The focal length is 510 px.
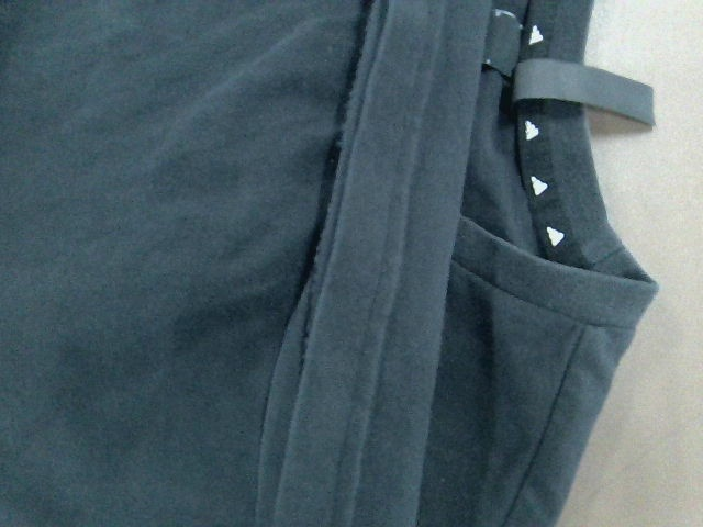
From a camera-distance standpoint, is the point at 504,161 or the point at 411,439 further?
the point at 504,161

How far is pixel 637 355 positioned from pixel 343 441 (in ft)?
0.336

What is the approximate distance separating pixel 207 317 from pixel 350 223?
0.177ft

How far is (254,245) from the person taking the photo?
0.162m

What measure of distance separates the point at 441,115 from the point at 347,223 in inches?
1.91

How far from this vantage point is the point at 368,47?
0.173 meters

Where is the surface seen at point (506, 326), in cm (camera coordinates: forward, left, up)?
(16.4, -5.0, -2.1)

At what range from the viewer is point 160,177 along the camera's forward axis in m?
0.170

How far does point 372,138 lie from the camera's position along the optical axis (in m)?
0.165

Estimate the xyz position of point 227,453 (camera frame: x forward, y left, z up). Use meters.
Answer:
(0.158, 0.039, -0.060)

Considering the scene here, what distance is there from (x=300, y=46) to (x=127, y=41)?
0.062m

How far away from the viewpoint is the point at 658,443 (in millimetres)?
164

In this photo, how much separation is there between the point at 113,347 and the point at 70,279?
0.085 ft

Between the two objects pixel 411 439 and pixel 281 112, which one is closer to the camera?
pixel 411 439

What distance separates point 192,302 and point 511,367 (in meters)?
0.102

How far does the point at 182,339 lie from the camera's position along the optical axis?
0.518ft

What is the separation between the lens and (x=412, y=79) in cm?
17.0

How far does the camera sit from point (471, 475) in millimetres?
157

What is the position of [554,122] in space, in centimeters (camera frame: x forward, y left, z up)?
(17.4, -6.9, 4.8)

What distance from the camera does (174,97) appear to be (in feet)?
0.581
